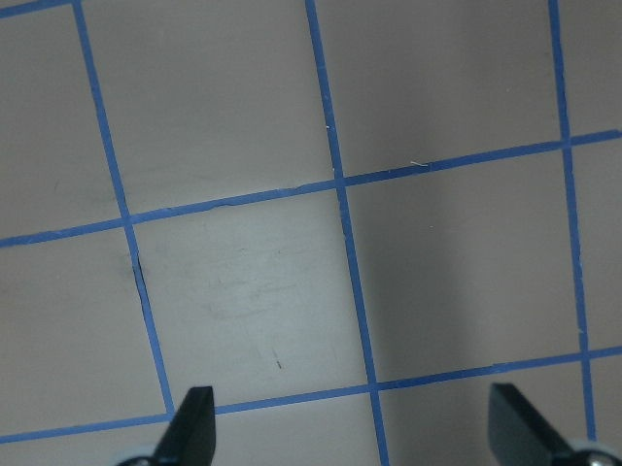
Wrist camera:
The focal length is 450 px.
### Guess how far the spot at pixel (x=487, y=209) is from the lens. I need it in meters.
0.485 m

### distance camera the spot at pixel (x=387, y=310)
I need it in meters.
0.505 m

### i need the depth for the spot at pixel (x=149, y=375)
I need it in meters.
0.527 m

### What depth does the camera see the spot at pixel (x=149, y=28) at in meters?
0.469 m

